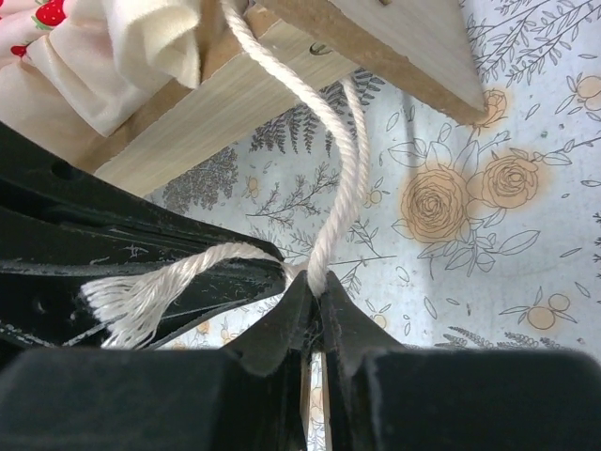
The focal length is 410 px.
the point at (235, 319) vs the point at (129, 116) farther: point at (235, 319)
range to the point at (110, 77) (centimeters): 19.5
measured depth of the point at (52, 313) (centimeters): 14.0
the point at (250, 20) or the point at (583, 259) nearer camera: point at (250, 20)
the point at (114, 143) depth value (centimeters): 21.4
